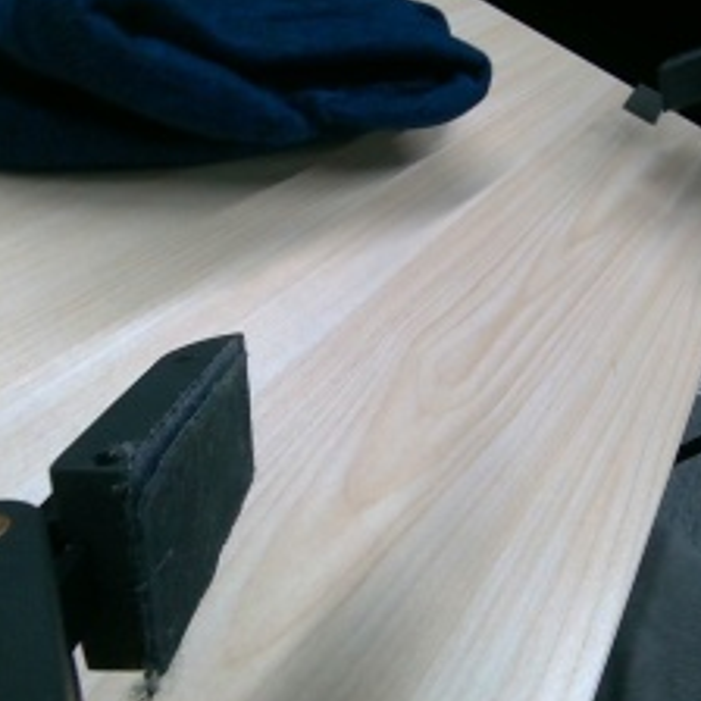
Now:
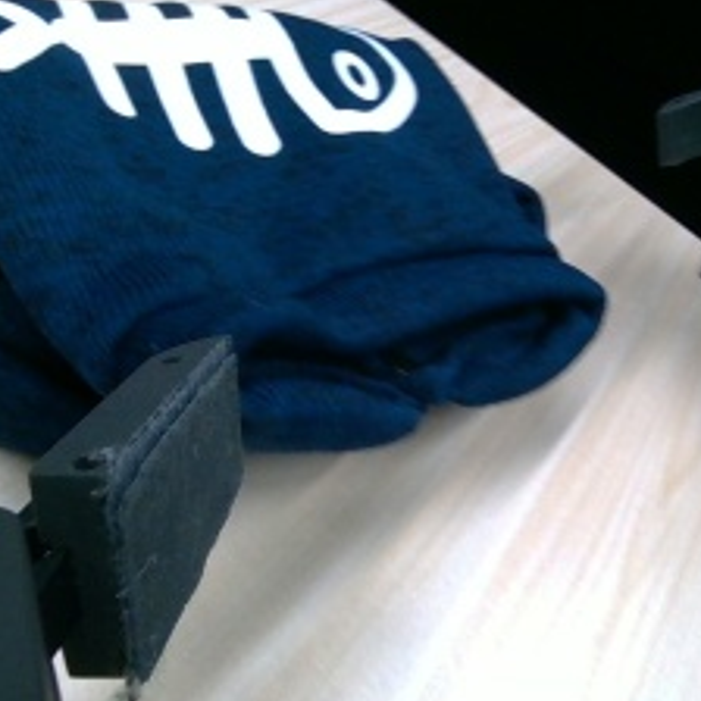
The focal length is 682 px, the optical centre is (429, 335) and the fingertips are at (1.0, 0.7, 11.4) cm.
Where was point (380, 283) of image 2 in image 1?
[264, 22]
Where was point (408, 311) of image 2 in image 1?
[287, 37]
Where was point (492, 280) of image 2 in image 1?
[369, 27]
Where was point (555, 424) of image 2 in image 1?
[461, 192]
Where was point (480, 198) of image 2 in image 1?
out of view
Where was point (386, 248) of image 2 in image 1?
[274, 9]
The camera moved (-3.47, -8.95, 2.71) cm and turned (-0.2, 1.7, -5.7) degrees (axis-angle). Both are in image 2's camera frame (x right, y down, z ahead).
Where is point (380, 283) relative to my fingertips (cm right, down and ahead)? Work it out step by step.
Match in image 1: (264, 22)
Lens distortion: small
With the camera's turn undone = (264, 22) rotated by (0.2, -1.7, 5.7) degrees = (275, 1)
Disparity in y = 1 − 283 = -282 px
Pixels from centre = 1 − 335 = -334 px
Depth = (focal length × move down − pixels from centre × move ahead) ÷ disparity = (682 × (-8.95) − (-334) × 2.71) ÷ (-282) = (-6103.9 − (-905.14)) ÷ (-282) = -5198.76 ÷ (-282) = 18.4 cm
Right of the camera = (x − centre x) × depth ÷ focal length = (380 − 429) × 18.4 ÷ 682 = -1.3 cm
Down from the camera = (y − centre y) × depth ÷ focal length = (283 − 335) × 18.4 ÷ 682 = -1.4 cm
From the fingertips = (right, down, depth) − fingertips = (-1.3, -1.4, 18.4) − (1.0, 0.7, 11.4) = (-2.3, -2.1, 7.0) cm
Between the fingers? no
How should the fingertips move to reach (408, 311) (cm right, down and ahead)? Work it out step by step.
Match in image 1: (287, 37)
Lens distortion: small
With the camera's turn undone = (287, 37) rotated by (0.2, -1.7, 5.7) degrees = (296, 19)
Disparity in y = 19 − 311 = -292 px
Pixels from centre = 19 − 335 = -316 px
Depth = (focal length × move down − pixels from centre × move ahead) ÷ disparity = (682 × (-8.95) − (-316) × 2.71) ÷ (-292) = (-6103.9 − (-856.36)) ÷ (-292) = -5247.54 ÷ (-292) = 18.0 cm
Right of the camera = (x − centre x) × depth ÷ focal length = (408 − 429) × 18.0 ÷ 682 = -0.6 cm
Down from the camera = (y − centre y) × depth ÷ focal length = (311 − 335) × 18.0 ÷ 682 = -0.6 cm
From the fingertips = (right, down, depth) − fingertips = (-0.6, -0.6, 18.0) − (1.0, 0.7, 11.4) = (-1.6, -1.3, 6.6) cm
Between the fingers? no
